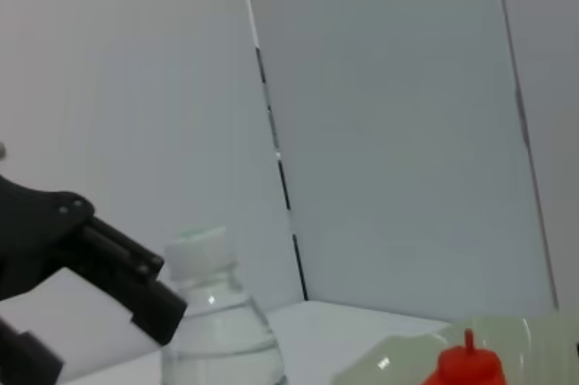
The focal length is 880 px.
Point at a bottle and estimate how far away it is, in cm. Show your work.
Position in the image: (224, 384)
Edges: (162, 369), (280, 350)
Apparent span = √((280 - 162)² + (369 - 350)²) = 120 px
Real span ≈ 5.6 cm
Distance = focal length × real span / apparent span = 880 × 5.6 / 120 = 41.1 cm
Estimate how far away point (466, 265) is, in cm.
80.8
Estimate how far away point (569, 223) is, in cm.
69.7
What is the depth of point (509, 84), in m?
0.72
